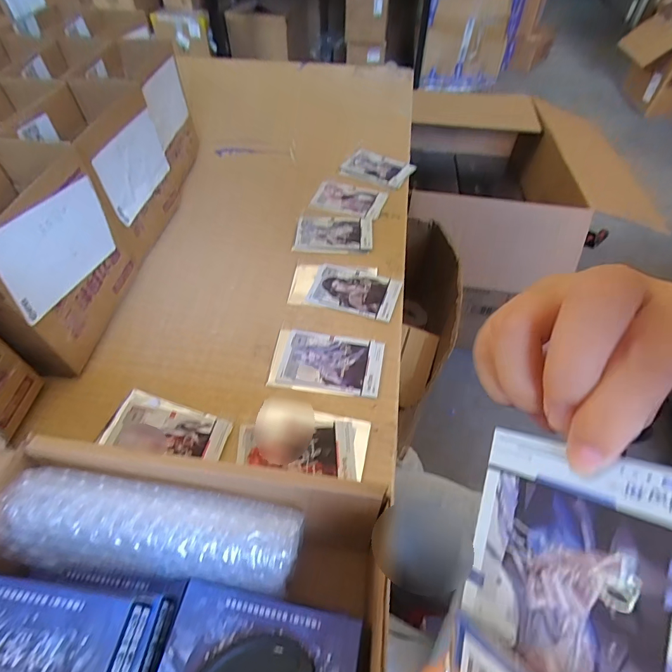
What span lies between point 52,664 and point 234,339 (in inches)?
11.05

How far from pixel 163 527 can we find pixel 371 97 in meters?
1.027

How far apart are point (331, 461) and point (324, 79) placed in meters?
0.902

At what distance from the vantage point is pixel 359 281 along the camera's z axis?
0.471 metres

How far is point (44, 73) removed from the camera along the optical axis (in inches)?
21.20

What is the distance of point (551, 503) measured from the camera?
13.4cm

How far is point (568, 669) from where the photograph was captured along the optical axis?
0.117 metres

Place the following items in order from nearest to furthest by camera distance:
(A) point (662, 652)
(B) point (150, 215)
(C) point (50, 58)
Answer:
(A) point (662, 652) → (B) point (150, 215) → (C) point (50, 58)

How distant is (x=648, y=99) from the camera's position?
2.037 meters

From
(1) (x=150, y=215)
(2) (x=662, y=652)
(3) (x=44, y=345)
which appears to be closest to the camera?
(2) (x=662, y=652)

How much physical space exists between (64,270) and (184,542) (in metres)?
0.265

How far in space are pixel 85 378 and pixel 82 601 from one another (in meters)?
0.238

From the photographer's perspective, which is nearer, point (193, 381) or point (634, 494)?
point (634, 494)

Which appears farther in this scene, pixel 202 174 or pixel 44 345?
pixel 202 174

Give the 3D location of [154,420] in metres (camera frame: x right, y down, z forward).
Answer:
(-0.161, 0.075, 0.354)

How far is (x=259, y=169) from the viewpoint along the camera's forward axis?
0.646 metres

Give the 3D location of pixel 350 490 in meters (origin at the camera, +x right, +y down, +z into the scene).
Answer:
(0.009, 0.089, 0.231)

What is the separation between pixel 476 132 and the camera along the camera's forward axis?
4.053 feet

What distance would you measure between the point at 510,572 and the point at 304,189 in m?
0.626

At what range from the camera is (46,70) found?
537mm

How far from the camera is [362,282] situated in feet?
1.540

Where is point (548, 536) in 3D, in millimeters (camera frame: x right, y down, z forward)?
(70, 66, 132)

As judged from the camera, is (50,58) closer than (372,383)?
No
